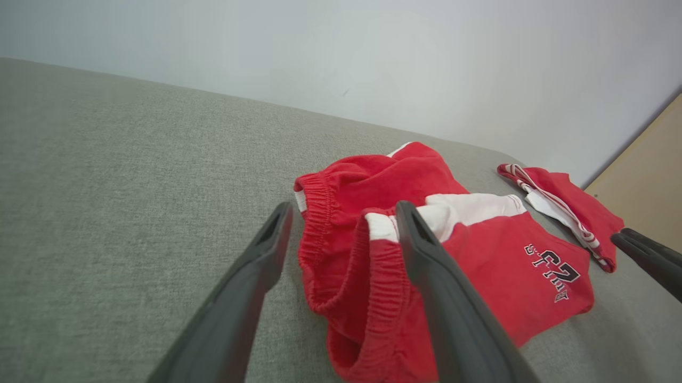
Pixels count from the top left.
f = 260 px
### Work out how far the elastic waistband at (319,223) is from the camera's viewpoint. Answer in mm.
165 mm

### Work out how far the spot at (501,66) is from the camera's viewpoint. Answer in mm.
597 mm

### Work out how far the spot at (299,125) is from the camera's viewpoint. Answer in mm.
311 mm

